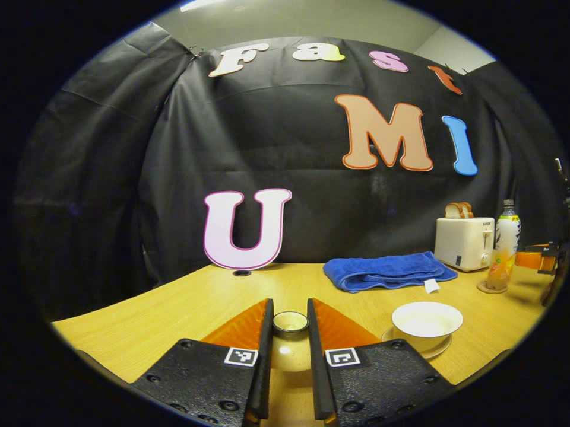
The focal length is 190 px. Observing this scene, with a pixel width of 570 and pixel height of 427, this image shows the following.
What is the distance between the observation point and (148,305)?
24.2cm

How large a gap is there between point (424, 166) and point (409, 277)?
473 mm

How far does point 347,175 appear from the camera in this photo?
585 mm

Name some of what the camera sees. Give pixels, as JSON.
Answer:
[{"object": "coaster", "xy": [485, 289]}]

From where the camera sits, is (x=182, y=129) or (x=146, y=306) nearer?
(x=146, y=306)

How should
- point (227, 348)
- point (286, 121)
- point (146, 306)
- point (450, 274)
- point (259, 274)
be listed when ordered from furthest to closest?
point (286, 121) → point (259, 274) → point (450, 274) → point (146, 306) → point (227, 348)

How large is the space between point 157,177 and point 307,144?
558 mm

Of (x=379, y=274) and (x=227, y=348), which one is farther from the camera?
(x=379, y=274)

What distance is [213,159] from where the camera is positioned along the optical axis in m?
0.65

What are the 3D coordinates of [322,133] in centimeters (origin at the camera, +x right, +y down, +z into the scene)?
(12.6, -31.3, 58.6)

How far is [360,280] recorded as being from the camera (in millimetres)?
375

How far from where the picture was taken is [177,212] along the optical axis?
59.9 cm

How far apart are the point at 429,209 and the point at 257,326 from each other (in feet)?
2.33

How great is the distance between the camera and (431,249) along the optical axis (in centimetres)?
55.0

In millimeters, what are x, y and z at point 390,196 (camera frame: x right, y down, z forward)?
(354, -68, 564)

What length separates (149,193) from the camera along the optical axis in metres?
0.57

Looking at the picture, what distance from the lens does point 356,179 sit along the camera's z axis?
580 mm

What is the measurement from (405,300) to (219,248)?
539mm
